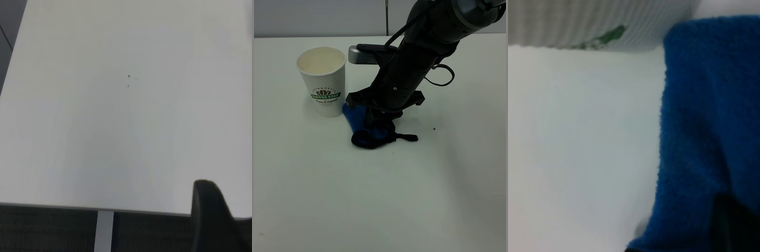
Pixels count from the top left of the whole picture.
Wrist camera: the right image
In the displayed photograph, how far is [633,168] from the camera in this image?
15.7cm

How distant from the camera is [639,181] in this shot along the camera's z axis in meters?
0.16

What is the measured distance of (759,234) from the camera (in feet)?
0.31

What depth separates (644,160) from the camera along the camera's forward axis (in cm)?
15.5

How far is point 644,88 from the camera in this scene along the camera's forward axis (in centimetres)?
15.1

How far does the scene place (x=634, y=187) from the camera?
0.521ft

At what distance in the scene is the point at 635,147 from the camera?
0.511 feet

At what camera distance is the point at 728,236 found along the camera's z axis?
0.304 feet
